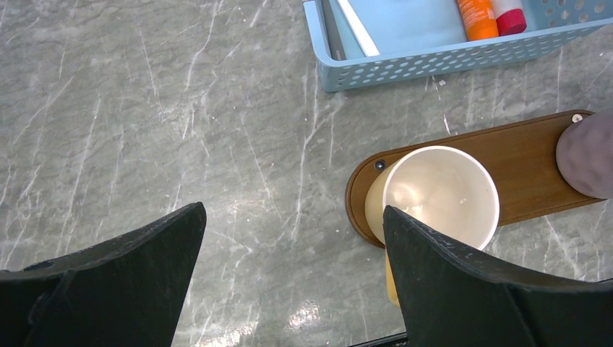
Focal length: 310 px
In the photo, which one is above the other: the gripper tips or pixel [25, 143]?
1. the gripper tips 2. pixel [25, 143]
2
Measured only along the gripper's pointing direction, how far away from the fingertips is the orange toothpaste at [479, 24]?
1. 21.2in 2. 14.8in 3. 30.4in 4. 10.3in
4
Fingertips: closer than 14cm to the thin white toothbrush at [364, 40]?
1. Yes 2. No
2
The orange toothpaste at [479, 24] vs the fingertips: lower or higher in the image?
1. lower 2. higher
2
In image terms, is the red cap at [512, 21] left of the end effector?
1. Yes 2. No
2
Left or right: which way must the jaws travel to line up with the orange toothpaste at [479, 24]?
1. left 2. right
2
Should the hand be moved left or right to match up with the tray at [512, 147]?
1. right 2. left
1
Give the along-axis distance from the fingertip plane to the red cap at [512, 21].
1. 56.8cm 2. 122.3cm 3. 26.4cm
3
